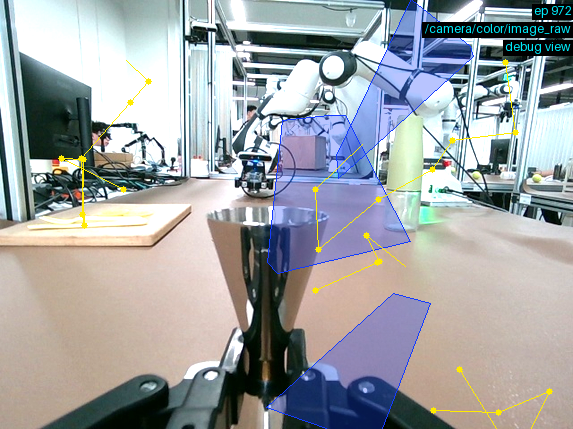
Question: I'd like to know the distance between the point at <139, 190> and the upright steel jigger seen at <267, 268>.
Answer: roughly 128.4 cm

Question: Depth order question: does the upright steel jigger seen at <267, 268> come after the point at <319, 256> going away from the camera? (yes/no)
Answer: No

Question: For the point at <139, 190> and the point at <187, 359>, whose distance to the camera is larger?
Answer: The point at <139, 190> sits farther back.

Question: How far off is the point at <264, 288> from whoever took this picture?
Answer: Looks like 11.6 cm.

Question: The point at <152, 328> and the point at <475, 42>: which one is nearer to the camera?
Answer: That's the point at <152, 328>.

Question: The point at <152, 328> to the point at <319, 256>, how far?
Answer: Around 28.0 cm.

